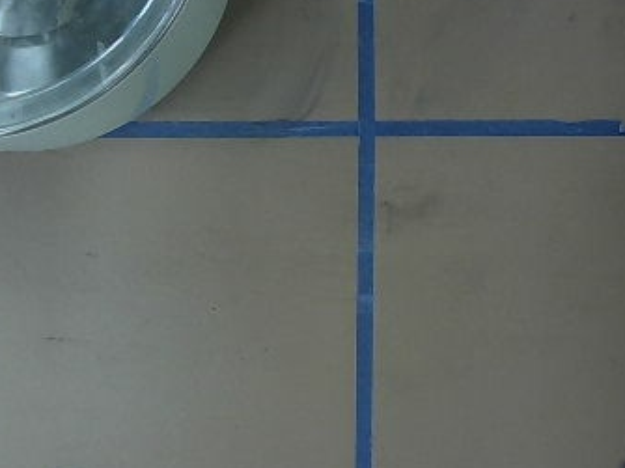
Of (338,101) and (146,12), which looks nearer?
(146,12)

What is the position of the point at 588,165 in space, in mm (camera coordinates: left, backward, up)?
(-167, -523, 42)

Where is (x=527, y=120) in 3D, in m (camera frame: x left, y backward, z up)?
(-0.129, -0.519, 0.069)

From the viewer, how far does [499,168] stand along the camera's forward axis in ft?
1.712

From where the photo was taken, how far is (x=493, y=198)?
20.62 inches

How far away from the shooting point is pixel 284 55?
51.0cm

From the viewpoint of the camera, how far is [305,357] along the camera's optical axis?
1.745ft

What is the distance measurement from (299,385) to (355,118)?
166mm

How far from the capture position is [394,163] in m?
0.520

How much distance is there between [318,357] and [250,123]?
0.147m

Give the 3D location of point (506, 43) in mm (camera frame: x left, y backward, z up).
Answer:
(-117, -513, 114)

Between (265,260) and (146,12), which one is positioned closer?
(146,12)

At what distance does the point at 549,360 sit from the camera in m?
0.536

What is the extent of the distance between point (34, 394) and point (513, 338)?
29.3 cm

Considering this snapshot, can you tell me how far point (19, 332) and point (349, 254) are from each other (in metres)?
0.206

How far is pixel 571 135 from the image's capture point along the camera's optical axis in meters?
0.521

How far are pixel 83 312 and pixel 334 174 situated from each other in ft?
0.571

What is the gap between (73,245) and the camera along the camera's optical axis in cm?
52.0

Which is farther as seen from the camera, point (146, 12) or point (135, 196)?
point (135, 196)

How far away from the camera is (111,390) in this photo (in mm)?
531

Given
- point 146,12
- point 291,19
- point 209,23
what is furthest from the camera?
point 291,19

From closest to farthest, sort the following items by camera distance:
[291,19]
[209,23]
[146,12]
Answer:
[146,12]
[209,23]
[291,19]

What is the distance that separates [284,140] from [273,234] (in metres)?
0.057
